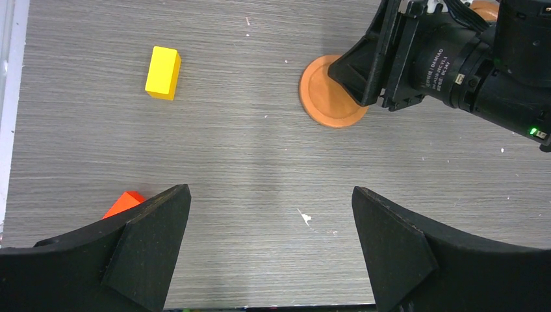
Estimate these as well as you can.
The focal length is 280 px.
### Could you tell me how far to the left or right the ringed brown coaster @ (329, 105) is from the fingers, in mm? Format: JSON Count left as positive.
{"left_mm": -69}

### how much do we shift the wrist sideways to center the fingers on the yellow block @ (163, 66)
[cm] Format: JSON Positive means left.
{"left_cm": 11.6}

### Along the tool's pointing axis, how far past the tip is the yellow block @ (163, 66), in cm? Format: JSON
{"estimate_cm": 18.4}

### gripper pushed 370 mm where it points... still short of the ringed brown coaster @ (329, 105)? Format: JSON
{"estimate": false}

